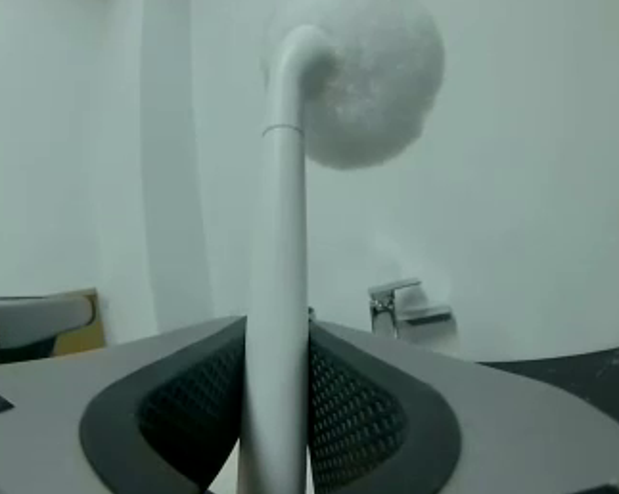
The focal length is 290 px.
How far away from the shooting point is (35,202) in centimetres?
73.2

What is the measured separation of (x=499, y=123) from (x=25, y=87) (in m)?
1.411

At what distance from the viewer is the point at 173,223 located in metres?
0.822

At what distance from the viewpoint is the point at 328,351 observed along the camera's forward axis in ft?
0.278

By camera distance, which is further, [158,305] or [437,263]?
[158,305]

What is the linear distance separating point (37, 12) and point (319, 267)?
54.48 inches

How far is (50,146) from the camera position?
0.749 metres

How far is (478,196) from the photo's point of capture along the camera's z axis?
539 mm

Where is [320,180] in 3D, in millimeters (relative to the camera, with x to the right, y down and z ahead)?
(30, -160, 697)

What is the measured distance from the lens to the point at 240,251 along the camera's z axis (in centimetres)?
85.9

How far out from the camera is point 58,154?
775 mm

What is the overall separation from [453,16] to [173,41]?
887 mm

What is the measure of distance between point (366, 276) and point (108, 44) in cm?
122.0

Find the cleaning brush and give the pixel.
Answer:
[276, 224]

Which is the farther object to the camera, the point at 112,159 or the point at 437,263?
the point at 112,159

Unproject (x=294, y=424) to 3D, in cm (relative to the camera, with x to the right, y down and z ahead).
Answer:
(-0.4, 5.6, 8.9)

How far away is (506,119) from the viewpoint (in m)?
0.474

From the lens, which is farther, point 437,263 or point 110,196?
point 110,196
